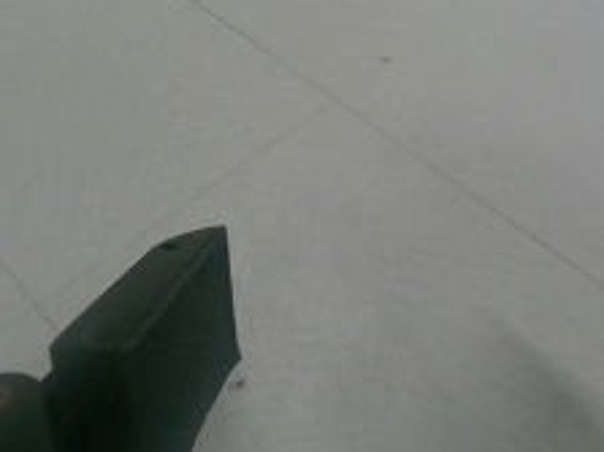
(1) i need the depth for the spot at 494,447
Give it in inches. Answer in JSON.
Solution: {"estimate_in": 4.7}
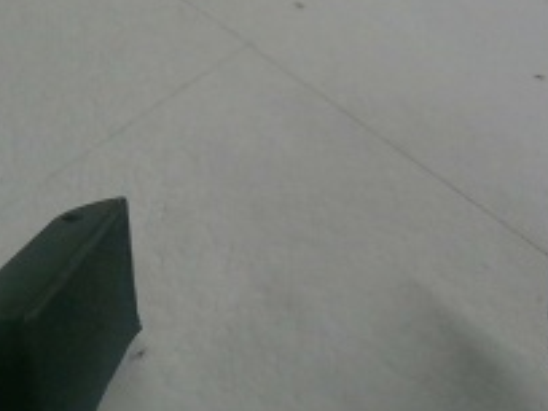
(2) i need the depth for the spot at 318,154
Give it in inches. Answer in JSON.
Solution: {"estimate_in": 6.1}
